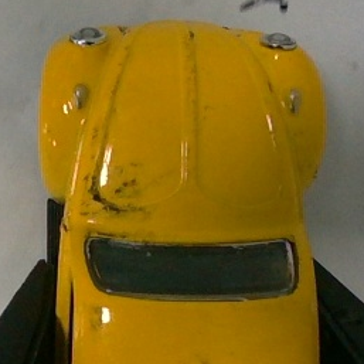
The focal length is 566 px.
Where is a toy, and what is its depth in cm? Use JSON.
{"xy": [185, 271], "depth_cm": 7.7}
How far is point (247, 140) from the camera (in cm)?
8.1
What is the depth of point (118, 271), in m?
0.077
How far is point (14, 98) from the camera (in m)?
0.107
